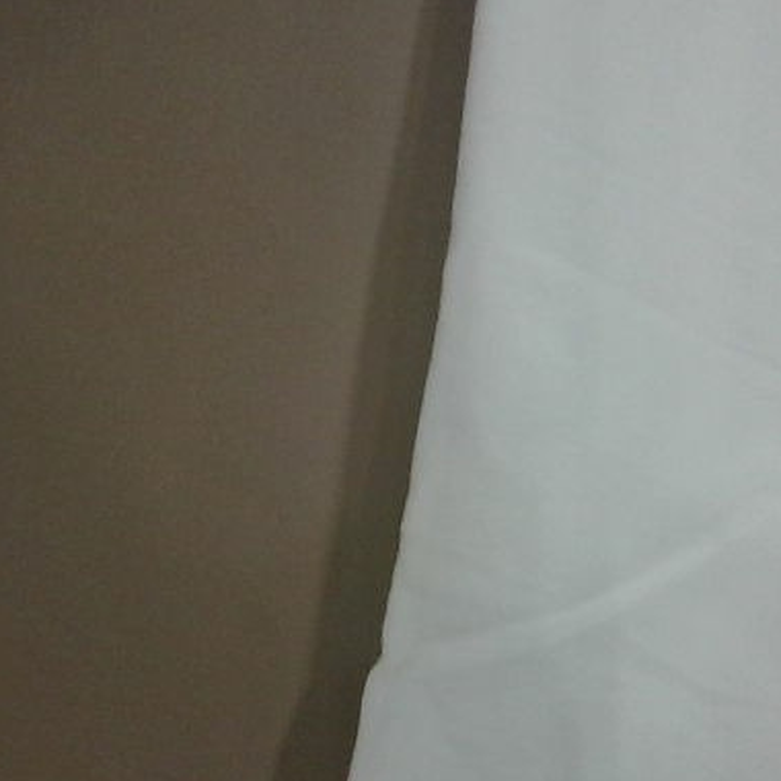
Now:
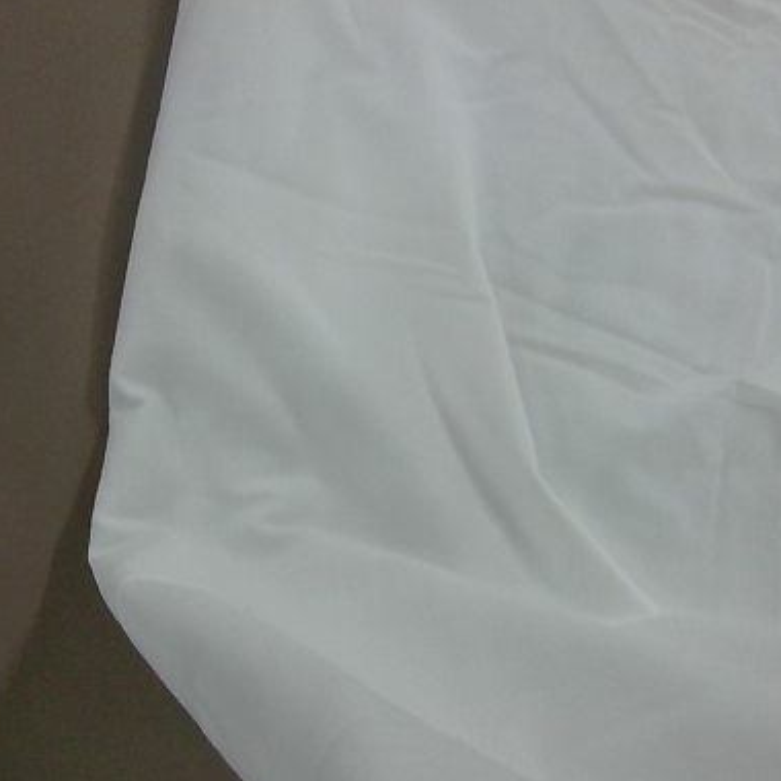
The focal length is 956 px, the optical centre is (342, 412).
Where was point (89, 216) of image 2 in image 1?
[386, 78]
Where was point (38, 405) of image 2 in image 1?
[254, 412]
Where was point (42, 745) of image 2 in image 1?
out of view
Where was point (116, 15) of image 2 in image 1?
out of view
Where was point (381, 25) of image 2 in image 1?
out of view
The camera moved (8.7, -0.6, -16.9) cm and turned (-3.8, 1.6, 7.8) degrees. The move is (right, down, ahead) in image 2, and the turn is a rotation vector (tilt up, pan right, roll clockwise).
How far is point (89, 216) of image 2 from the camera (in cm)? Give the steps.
In image 1: (386, 78)
Lens distortion: small
With the camera's turn undone = (386, 78) rotated by (3.8, -1.6, -7.8) degrees = (309, 4)
Disparity in x = 309 - 89 = 220 px
Pixels from centre = 309 - 342 = -33 px
Depth = (focal length * move right - pixels from centre * move ahead) / disparity = (956 * 8.7 - (-33) * (-16.9)) / 220 = (8317.2 - 557.7) / 220 = 7759.5 / 220 = 35.3 cm
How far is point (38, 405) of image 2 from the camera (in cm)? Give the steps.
In image 1: (254, 412)
Lens distortion: small
With the camera's turn undone = (254, 412) rotated by (3.8, -1.6, -7.8) degrees = (223, 362)
Disparity in x = 223 - 38 = 185 px
Pixels from centre = 223 - 342 = -119 px
Depth = (focal length * move right - pixels from centre * move ahead) / disparity = (956 * 8.7 - (-119) * (-16.9)) / 185 = (8317.2 - 2011.1) / 185 = 6306.1 / 185 = 34.1 cm
